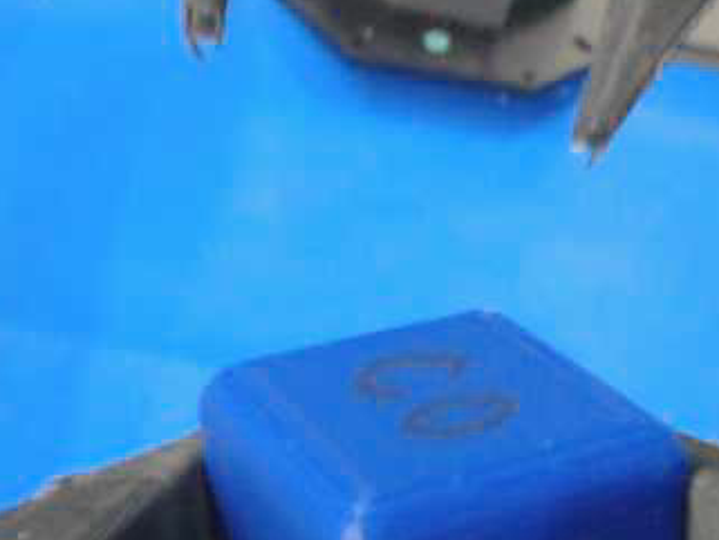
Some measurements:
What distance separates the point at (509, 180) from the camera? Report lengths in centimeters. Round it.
About 64 cm.
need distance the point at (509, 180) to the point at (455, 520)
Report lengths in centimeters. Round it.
Approximately 53 cm.
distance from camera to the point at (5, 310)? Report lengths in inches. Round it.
The point at (5, 310) sits about 22 in away.
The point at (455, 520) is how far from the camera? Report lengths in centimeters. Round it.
12 cm or so.
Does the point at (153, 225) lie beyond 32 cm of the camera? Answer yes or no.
yes
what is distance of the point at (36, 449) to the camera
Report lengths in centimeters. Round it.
It's 52 cm away.
